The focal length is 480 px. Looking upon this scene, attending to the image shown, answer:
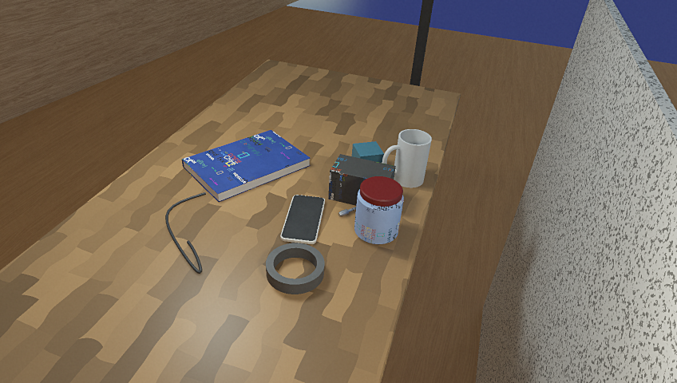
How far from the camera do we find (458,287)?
209.1 centimetres

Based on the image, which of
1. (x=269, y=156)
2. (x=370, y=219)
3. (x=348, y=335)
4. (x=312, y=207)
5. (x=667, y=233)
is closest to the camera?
(x=667, y=233)

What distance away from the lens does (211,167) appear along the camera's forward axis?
1.069 m

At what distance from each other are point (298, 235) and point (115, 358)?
0.369m

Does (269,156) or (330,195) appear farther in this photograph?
(269,156)

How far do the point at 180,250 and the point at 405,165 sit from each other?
0.499 m

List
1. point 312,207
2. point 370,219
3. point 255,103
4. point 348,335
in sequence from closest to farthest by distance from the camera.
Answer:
point 348,335
point 370,219
point 312,207
point 255,103

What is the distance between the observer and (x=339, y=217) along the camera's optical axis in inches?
38.90

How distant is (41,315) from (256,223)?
38.7 cm

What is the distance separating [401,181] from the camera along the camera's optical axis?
108.5 cm

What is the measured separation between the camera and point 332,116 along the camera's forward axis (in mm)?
1346

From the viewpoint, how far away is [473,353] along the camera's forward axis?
71.65 inches

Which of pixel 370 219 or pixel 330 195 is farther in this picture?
pixel 330 195

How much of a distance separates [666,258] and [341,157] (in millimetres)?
634

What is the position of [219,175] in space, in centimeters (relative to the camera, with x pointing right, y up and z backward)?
(-25.8, 3.6, -104.8)

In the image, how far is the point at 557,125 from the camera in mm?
1321

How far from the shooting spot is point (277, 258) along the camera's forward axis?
0.861 meters

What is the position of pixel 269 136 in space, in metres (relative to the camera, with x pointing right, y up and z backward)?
(-0.171, 0.135, -1.194)

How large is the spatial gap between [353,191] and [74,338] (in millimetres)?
556

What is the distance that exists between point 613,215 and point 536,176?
0.762 metres

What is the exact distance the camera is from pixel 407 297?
203.0 centimetres

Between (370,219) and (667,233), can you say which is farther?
(370,219)

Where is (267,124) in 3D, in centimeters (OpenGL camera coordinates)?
(-18.9, 17.8, -128.8)
